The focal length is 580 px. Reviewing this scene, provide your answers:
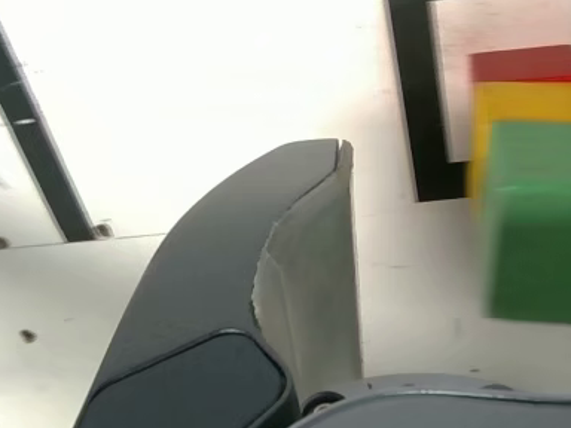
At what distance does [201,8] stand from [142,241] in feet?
0.421

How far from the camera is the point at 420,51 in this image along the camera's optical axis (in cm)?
23.1

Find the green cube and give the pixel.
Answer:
(570, 223)

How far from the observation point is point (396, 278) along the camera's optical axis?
290mm

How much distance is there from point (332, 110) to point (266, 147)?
36 millimetres

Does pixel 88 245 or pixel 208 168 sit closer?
pixel 208 168

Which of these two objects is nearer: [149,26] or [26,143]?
[149,26]

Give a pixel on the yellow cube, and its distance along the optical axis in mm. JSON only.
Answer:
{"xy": [536, 109], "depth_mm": 165}

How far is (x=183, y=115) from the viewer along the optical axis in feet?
0.886

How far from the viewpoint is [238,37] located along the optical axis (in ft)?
0.807

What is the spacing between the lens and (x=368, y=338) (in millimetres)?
313

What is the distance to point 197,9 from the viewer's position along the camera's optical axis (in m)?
0.244

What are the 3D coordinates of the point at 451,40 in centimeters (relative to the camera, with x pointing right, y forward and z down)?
(6.7, 22.6, -7.0)

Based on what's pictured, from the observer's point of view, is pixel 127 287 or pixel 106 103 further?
pixel 127 287

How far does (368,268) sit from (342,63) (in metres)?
0.105

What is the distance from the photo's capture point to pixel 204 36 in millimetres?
249

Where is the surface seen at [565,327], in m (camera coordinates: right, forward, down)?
(0.142, 0.282, 0.058)

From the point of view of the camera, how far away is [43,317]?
35.8 cm
